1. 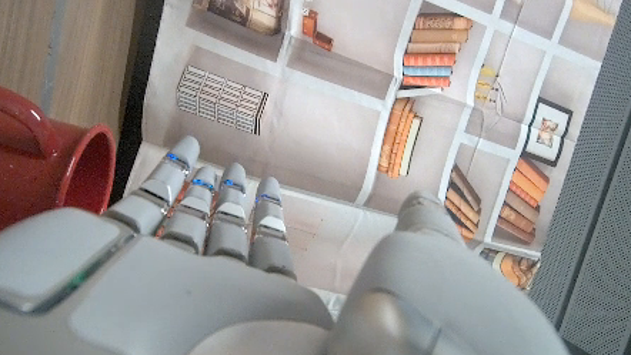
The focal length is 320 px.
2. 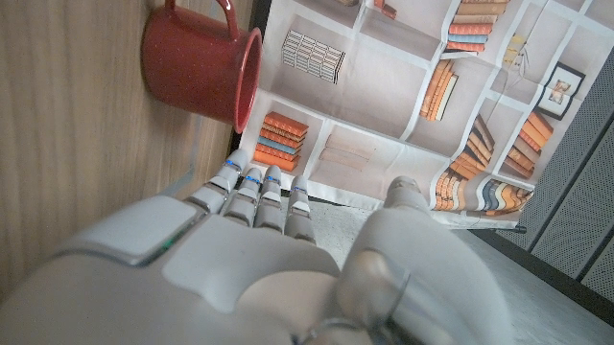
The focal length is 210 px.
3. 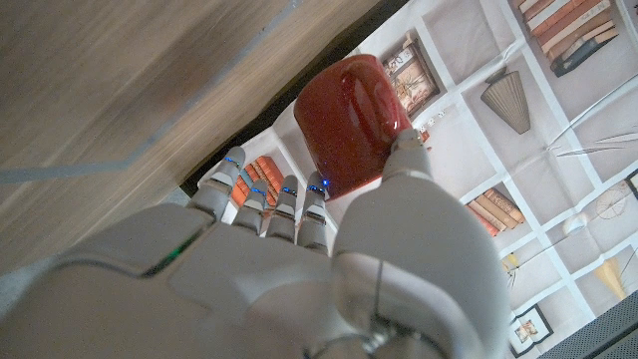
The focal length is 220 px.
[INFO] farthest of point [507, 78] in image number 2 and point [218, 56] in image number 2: point [507, 78] in image number 2
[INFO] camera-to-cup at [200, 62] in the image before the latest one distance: 0.170 m
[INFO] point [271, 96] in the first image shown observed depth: 0.503 m
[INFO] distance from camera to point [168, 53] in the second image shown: 0.167 m
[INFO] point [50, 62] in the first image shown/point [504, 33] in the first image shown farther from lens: point [504, 33] in the first image shown
